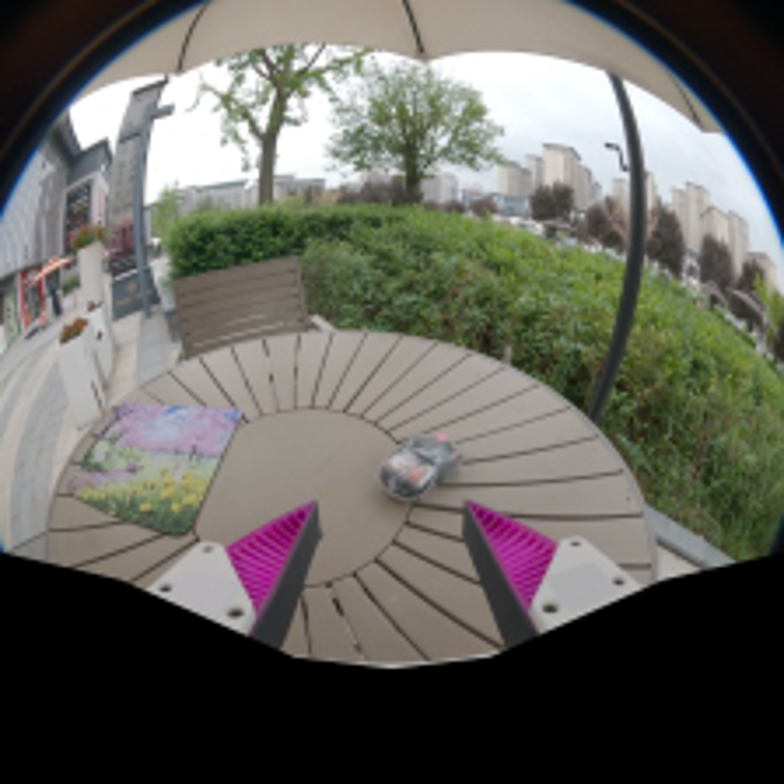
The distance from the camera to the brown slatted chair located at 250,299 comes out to 1007 mm.
